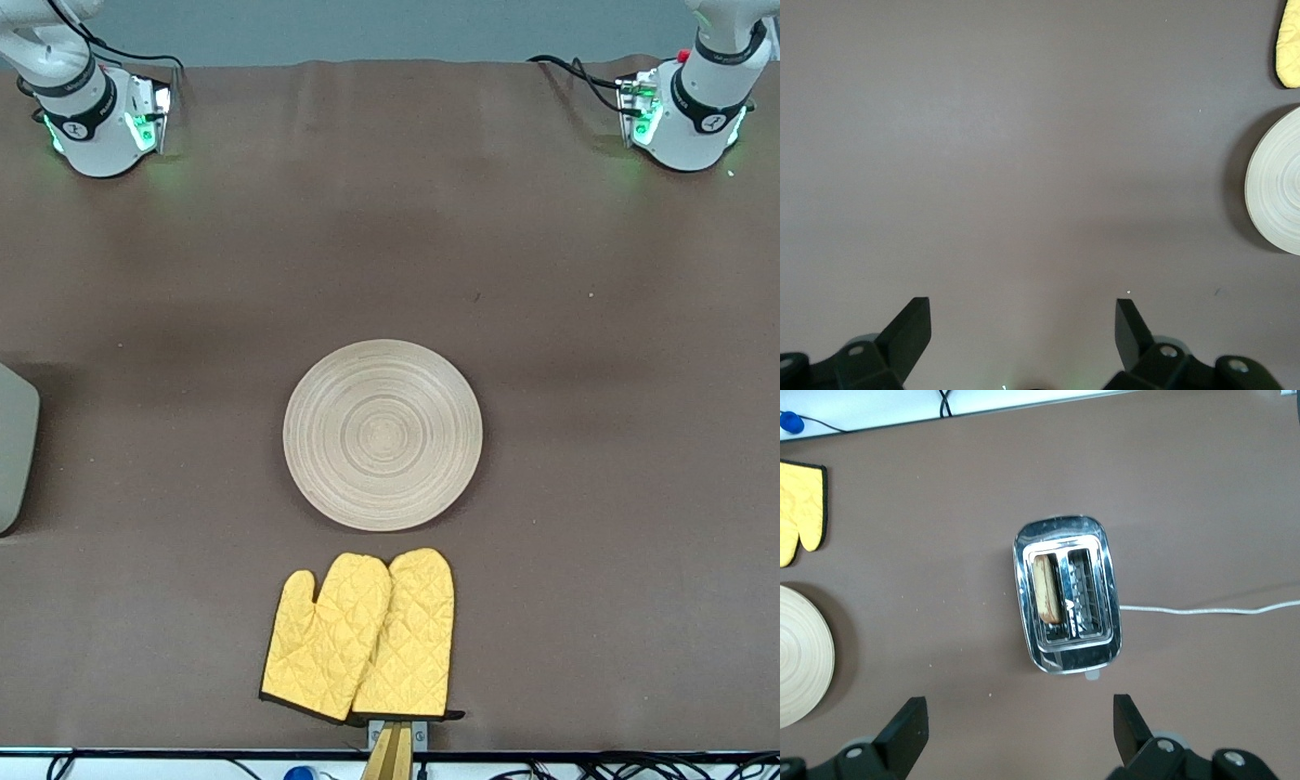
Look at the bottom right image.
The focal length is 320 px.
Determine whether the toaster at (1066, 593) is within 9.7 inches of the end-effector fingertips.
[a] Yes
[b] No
[b]
